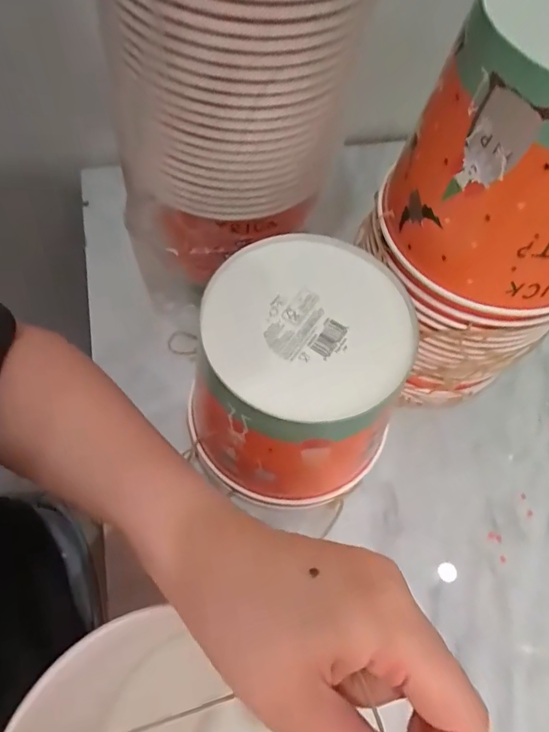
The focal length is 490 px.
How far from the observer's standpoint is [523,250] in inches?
10.89

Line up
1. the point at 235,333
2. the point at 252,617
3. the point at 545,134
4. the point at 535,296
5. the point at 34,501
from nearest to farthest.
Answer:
the point at 252,617, the point at 545,134, the point at 535,296, the point at 235,333, the point at 34,501

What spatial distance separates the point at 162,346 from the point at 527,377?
1.144ft

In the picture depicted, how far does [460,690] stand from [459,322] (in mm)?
227

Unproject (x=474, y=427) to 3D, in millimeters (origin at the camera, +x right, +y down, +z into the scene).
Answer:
(181, 56, 443)

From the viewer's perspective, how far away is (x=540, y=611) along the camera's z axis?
38.1cm

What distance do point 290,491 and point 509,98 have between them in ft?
0.88

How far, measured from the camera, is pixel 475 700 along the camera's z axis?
6.75 inches

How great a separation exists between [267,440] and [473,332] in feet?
0.54

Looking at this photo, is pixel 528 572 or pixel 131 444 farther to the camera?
pixel 528 572

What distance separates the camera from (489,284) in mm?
302

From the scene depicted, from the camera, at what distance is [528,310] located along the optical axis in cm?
32.0

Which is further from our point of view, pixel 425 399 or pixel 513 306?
pixel 425 399

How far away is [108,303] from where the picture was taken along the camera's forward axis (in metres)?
0.61

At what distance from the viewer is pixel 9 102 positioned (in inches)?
21.81

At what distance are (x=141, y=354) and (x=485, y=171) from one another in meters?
0.33

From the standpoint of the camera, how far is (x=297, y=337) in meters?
0.30

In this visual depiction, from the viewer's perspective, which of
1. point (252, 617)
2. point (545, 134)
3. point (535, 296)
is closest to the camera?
point (252, 617)

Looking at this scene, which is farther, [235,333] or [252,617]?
[235,333]

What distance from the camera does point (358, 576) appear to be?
7.20 inches

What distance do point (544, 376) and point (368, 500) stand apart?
219 millimetres

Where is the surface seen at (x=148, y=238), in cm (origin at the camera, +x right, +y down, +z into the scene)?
(-10.3, -10.5, 40.1)

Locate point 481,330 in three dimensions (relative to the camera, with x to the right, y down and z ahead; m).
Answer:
(0.143, -0.024, 0.336)
